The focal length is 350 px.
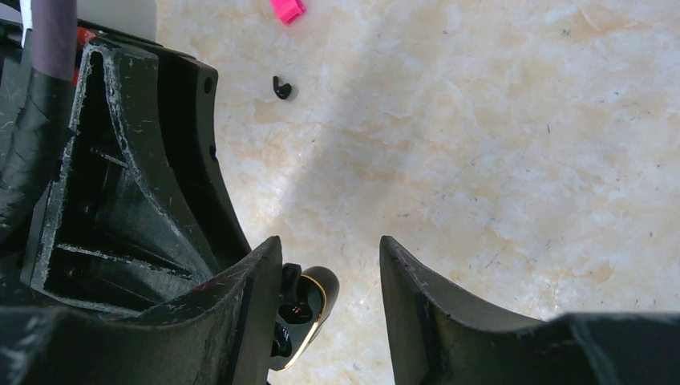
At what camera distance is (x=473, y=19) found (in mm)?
319

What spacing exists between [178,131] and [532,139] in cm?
28.1

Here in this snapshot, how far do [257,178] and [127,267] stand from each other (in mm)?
246

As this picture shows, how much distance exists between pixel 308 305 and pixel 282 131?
0.254m

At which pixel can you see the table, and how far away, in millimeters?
[497,160], 308 millimeters

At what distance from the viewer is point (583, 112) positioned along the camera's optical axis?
0.288 meters

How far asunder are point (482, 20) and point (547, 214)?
18.5cm

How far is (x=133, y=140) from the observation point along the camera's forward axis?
0.387 ft

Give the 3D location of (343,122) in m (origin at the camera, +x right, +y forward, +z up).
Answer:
(0.004, 0.355, 0.074)

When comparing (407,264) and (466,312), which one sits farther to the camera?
(407,264)

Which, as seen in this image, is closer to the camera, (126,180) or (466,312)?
(466,312)

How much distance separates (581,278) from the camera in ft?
0.931

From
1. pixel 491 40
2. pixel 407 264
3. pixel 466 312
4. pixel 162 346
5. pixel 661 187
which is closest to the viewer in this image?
pixel 162 346

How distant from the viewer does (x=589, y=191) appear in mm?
285

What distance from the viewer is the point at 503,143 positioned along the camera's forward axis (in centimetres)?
30.7

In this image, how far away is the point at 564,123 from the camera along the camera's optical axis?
0.960 feet

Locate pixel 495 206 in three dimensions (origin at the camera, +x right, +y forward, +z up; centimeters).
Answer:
(13.8, 30.7, -1.0)

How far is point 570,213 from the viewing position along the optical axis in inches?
11.35
